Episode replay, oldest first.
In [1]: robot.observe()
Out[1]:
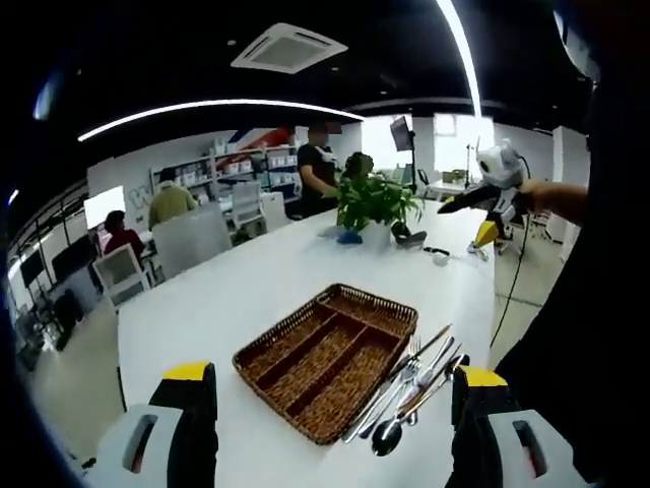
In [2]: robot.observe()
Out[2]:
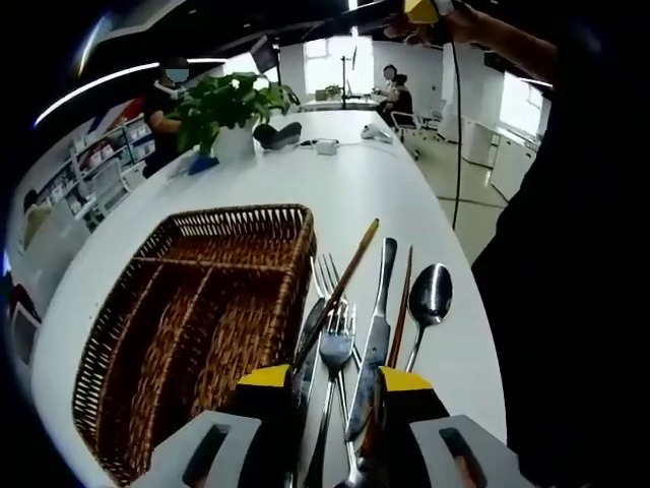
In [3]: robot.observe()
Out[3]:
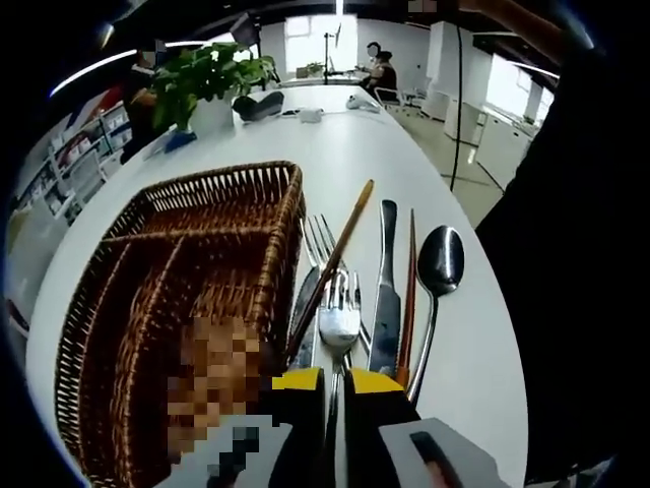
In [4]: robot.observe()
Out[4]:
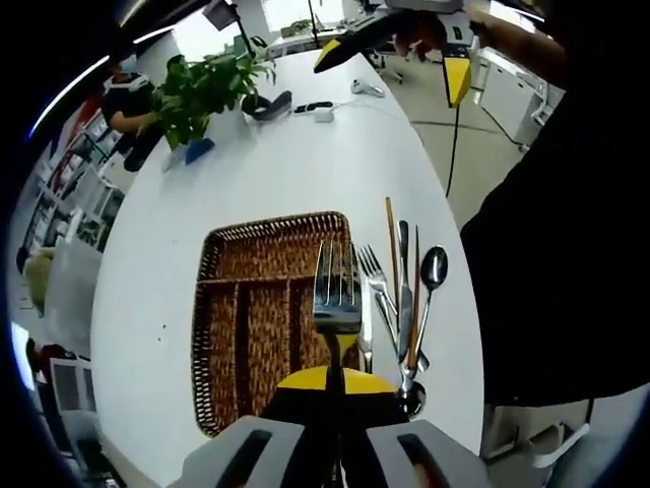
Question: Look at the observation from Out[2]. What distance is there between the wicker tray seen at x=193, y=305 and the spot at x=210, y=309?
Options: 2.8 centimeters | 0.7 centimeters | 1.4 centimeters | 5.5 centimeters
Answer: 2.8 centimeters

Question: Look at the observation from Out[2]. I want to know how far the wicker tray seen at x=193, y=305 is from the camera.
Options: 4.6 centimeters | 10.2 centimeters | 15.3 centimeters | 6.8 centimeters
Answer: 15.3 centimeters

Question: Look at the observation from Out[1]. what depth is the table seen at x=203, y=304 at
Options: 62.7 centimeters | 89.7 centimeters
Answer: 62.7 centimeters

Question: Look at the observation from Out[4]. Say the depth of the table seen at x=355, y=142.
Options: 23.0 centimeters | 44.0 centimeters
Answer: 44.0 centimeters

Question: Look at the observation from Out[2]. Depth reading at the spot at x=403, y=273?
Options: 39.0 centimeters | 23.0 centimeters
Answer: 23.0 centimeters

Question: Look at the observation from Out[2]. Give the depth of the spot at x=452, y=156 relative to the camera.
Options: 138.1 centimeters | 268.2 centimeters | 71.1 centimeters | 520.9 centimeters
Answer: 268.2 centimeters

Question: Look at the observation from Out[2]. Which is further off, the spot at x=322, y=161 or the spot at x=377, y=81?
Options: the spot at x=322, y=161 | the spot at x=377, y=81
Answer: the spot at x=377, y=81

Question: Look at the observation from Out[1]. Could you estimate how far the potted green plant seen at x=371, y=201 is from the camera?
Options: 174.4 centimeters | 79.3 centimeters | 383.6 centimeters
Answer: 79.3 centimeters

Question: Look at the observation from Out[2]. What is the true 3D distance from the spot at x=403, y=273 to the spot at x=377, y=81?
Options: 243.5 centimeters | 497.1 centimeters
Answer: 497.1 centimeters

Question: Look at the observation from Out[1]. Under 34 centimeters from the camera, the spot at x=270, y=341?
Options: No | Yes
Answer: No

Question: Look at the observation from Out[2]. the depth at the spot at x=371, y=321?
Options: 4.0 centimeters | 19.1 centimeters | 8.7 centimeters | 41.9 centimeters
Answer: 19.1 centimeters

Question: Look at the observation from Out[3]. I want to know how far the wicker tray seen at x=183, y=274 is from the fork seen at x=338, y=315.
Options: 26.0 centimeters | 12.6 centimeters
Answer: 12.6 centimeters

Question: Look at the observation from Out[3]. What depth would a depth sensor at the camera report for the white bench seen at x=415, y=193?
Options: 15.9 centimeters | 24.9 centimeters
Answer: 24.9 centimeters

